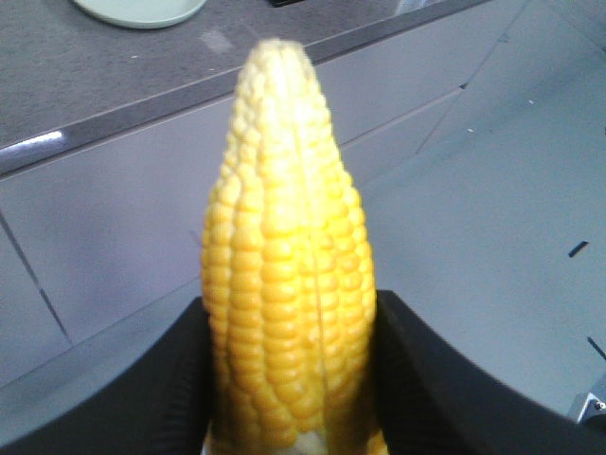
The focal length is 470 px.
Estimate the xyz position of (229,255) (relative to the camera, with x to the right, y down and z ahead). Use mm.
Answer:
(-13, 10, 96)

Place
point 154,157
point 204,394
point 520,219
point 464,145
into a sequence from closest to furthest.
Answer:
point 204,394
point 154,157
point 520,219
point 464,145

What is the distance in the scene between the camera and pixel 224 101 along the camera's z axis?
0.68 meters

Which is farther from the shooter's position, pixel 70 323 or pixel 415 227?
pixel 415 227

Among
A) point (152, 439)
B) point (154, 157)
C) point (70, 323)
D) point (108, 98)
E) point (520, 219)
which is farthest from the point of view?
point (520, 219)

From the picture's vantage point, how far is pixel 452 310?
1.45 m

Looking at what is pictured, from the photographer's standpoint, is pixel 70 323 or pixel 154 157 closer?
pixel 154 157

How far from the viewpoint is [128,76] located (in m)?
0.57

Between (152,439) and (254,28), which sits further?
(254,28)

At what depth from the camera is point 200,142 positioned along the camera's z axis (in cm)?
70.6

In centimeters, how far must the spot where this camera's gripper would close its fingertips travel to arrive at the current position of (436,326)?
140.5

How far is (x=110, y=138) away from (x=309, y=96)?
1.748ft

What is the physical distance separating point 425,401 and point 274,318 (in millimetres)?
31

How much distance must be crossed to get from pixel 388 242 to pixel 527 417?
1.50 m

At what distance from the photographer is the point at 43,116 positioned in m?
0.51

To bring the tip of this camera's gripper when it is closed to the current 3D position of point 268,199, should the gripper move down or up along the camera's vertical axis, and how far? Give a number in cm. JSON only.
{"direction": "up", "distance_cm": 3.2}

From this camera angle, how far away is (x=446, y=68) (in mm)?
1129

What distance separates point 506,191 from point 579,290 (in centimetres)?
42.1

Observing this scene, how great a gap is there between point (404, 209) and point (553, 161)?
76.8cm

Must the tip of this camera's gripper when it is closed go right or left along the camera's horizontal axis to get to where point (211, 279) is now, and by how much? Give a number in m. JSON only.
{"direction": "left", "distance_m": 0.017}

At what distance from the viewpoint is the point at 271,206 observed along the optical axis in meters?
0.10

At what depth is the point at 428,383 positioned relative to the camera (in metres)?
0.08

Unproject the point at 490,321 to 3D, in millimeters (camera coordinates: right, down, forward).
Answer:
(611, 350, 1455)

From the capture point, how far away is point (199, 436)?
0.10 m

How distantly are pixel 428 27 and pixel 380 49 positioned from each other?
0.414 feet

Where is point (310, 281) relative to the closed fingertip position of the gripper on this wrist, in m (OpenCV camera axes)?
(0.003, -0.015, -0.026)

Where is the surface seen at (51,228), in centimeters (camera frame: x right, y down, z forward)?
(-33.3, 2.8, 65.0)
